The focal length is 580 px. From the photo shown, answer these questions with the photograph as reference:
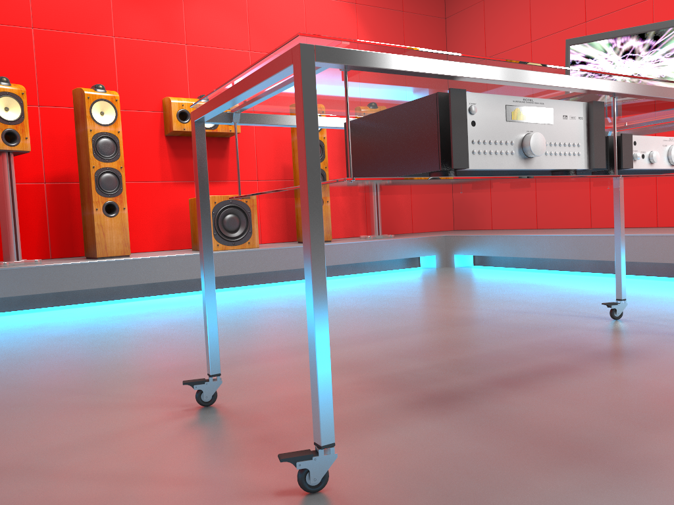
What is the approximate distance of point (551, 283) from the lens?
3.22 m

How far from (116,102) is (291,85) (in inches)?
111

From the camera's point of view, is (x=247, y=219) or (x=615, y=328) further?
(x=247, y=219)

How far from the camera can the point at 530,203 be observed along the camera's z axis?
4.79m

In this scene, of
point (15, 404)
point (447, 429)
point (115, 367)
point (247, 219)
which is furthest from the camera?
point (247, 219)

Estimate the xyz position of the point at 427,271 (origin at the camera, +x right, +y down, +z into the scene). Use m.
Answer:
(0.66, 0.14, 4.25)

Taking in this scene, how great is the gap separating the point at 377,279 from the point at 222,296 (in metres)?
1.07

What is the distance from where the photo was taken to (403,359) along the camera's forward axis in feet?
5.57

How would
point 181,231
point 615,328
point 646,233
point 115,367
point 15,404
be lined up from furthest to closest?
point 181,231 → point 646,233 → point 615,328 → point 115,367 → point 15,404

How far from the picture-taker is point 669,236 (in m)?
3.02

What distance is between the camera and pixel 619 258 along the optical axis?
210 cm

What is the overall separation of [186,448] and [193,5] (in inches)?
155

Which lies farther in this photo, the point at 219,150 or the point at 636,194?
the point at 219,150

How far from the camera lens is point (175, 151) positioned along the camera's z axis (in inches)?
167

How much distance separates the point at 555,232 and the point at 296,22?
2.61 meters

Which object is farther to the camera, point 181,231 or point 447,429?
point 181,231

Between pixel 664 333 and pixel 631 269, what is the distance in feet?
5.66

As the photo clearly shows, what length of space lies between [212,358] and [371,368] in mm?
477

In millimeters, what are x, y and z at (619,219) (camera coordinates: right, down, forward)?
(1008, -119, 2086)

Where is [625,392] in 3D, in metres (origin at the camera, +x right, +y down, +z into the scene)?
(0.64, 0.31, 1.30)

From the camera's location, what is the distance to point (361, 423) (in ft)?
3.88

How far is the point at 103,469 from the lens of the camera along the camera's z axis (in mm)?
1021

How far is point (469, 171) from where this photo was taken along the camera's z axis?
3.72 feet
